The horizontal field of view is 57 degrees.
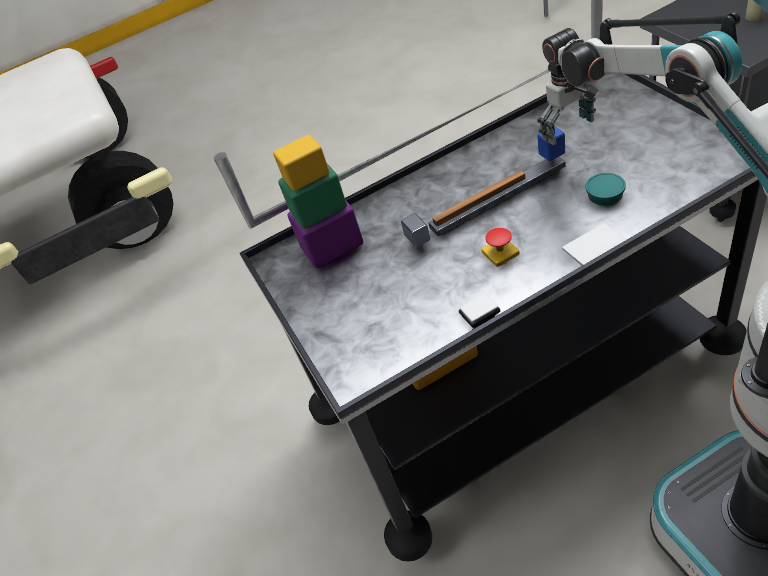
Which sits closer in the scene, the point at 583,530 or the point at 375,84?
the point at 583,530

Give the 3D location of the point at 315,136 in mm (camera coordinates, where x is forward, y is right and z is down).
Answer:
(4010, -392, -866)

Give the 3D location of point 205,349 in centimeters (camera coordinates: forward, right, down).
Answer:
(307.5, -78.3, 27.0)

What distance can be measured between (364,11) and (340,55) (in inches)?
22.44

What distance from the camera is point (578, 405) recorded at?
2306mm

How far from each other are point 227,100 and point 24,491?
2.68 metres

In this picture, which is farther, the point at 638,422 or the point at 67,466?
the point at 67,466

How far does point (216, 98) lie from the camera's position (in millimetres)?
4545

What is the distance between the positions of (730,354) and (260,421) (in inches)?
68.57

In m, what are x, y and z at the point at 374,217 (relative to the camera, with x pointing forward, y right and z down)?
(2.074, -0.028, -0.209)

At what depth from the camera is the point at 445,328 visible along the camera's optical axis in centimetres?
173.7

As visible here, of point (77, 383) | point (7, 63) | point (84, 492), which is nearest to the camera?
point (84, 492)

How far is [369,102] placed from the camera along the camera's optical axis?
4.13 metres

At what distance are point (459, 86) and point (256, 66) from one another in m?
1.50

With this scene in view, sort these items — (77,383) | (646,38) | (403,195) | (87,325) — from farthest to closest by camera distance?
1. (646,38)
2. (87,325)
3. (77,383)
4. (403,195)

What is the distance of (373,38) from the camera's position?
4.64m

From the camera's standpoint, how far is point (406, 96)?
13.419 ft

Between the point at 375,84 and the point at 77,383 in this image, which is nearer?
the point at 77,383

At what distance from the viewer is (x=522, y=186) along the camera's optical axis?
6.520ft

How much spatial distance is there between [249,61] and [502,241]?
3.53m

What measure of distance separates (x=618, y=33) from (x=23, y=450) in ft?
12.32

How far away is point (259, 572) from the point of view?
7.683 ft

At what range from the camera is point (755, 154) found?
3.977ft
